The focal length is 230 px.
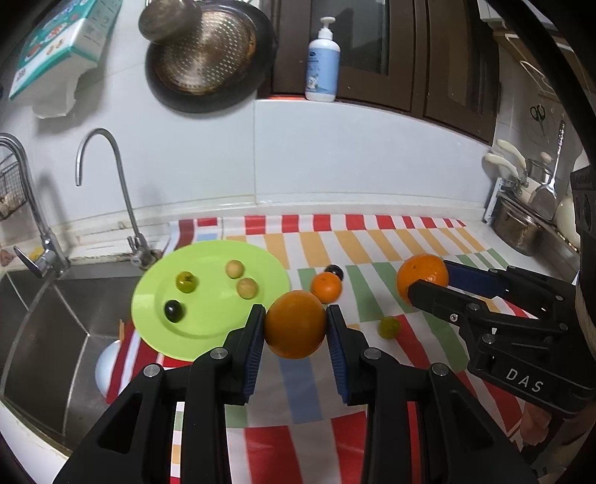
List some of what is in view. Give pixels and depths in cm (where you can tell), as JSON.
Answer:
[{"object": "green fruit", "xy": [389, 328], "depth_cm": 23.8}, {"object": "soap bottle", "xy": [322, 63], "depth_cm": 32.5}, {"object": "green plate", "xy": [208, 328], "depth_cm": 24.5}, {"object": "pan", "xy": [208, 56]}, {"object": "steel sink", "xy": [56, 328]}, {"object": "dark fruit", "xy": [334, 271], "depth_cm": 31.9}]

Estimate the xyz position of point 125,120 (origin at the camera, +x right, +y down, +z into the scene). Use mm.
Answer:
(-321, -234, 295)

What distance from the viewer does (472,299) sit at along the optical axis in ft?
0.333

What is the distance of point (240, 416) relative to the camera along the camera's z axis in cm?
16.3

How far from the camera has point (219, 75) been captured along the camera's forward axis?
10.67 inches

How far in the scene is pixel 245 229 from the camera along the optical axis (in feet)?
1.444

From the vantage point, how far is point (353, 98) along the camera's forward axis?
42.6cm

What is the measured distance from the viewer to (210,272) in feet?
1.072

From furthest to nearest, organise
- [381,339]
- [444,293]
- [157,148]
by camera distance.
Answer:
[157,148]
[381,339]
[444,293]

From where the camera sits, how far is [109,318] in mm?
250

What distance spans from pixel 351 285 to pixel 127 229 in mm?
465

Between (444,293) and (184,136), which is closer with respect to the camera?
(444,293)

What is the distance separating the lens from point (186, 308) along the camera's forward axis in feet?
0.869

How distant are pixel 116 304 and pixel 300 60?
565 mm

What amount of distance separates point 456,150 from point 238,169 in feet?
1.760

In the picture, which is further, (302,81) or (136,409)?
(302,81)

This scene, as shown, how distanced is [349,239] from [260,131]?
263mm

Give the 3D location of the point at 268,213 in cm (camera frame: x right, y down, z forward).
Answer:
(-5.7, -5.7, 45.0)
